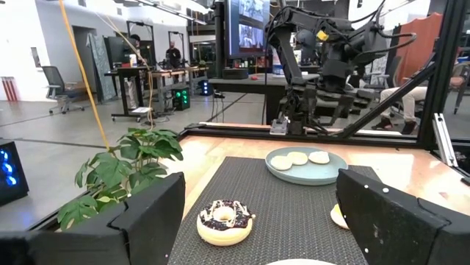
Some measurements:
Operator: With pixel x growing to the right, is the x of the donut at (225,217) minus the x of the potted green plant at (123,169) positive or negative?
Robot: positive
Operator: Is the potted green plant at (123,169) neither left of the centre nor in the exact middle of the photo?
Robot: no
